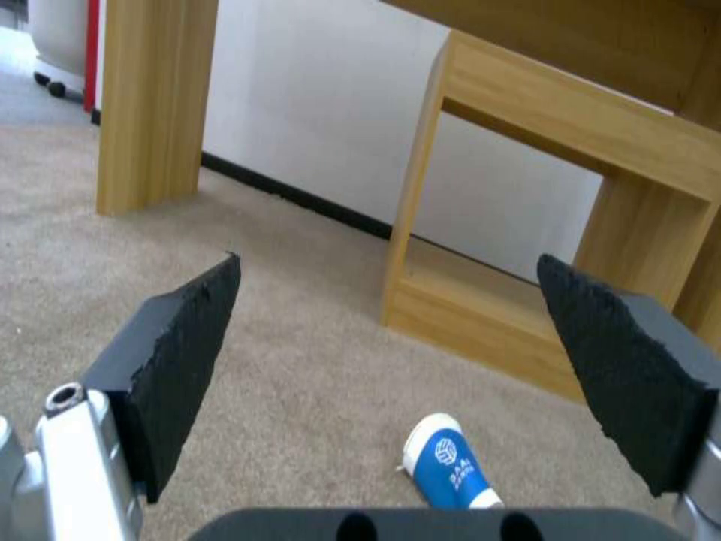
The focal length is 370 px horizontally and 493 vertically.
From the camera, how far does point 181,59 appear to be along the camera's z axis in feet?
3.30

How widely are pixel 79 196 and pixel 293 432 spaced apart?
0.80 metres

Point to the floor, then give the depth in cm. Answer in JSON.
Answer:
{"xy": [301, 376], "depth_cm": 63.8}

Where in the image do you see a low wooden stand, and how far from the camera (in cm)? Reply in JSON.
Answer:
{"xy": [541, 225], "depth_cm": 140.4}

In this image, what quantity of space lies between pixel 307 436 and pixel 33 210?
754 millimetres

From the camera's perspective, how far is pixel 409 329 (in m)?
0.86

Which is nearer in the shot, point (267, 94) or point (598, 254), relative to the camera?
point (598, 254)

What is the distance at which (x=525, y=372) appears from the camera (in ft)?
2.81

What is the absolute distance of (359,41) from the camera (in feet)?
4.43

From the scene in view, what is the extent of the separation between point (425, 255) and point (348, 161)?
538mm

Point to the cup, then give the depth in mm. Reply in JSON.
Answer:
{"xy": [447, 461], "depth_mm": 467}

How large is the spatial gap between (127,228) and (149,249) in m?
0.10

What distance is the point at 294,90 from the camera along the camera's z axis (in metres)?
1.41

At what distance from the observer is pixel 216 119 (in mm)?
1471

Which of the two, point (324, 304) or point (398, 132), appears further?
point (398, 132)

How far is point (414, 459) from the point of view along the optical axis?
49.6 centimetres

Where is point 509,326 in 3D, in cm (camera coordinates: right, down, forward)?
(34.3, 10.0, 83.9)

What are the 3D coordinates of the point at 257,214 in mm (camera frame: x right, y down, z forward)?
(-351, -140, 1250)

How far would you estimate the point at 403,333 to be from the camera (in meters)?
0.87

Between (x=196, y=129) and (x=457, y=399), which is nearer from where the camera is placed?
(x=457, y=399)
